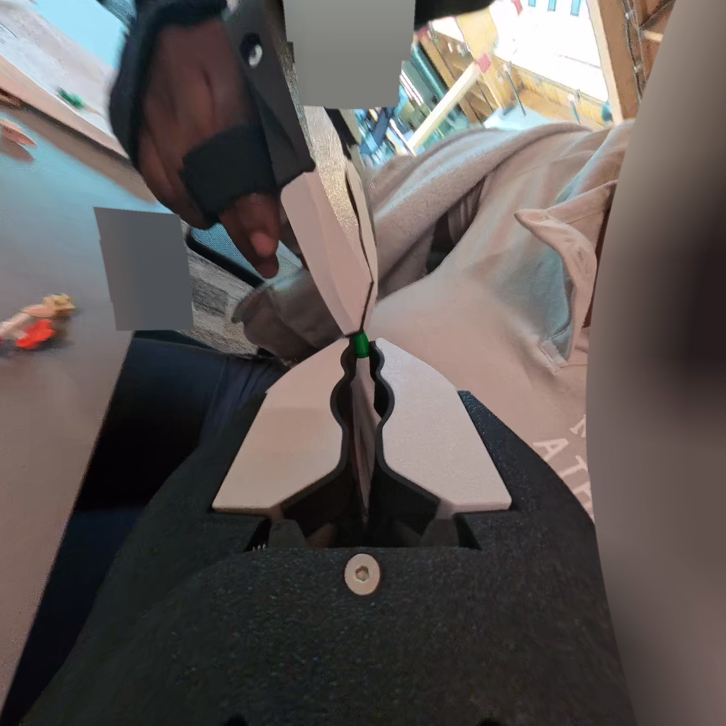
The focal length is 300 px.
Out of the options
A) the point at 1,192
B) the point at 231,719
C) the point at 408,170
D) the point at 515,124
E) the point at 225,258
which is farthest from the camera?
the point at 515,124

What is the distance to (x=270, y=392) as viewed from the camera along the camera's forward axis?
9.6cm

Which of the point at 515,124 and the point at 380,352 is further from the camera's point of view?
the point at 515,124

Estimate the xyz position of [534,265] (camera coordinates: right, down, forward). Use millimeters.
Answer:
(114, -65, 203)

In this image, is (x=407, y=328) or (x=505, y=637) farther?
(x=407, y=328)

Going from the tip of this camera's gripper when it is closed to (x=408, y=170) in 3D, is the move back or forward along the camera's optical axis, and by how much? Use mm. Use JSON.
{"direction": "forward", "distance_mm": 137}

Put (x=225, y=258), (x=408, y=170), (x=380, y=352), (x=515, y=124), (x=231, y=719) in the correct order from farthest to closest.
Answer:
(x=515, y=124) → (x=225, y=258) → (x=408, y=170) → (x=380, y=352) → (x=231, y=719)

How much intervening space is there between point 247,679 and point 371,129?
3.780m

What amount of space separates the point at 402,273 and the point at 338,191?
0.195 metres

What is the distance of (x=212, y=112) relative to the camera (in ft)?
0.380

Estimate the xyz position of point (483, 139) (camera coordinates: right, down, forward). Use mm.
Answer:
(104, -193, 263)

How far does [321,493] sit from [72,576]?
0.787 ft

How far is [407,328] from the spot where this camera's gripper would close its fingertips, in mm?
85

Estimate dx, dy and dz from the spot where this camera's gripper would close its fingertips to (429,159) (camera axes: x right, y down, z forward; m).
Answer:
(0.060, -0.177, 0.133)

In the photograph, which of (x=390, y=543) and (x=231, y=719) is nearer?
(x=231, y=719)

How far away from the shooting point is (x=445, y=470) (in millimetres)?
71

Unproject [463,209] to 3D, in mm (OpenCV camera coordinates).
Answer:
(88, -134, 267)

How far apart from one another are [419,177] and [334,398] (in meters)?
0.256

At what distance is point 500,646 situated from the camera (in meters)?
0.042

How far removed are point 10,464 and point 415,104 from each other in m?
5.803

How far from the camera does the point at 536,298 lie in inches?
7.62

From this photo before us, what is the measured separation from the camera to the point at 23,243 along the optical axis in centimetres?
15.9

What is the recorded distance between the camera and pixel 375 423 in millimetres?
206

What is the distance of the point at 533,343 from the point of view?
181 mm

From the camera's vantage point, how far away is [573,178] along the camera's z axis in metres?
0.213

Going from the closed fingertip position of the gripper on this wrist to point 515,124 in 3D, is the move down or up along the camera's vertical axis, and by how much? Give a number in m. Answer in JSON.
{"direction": "up", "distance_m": 3.667}

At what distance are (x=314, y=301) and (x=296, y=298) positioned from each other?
1.5 cm
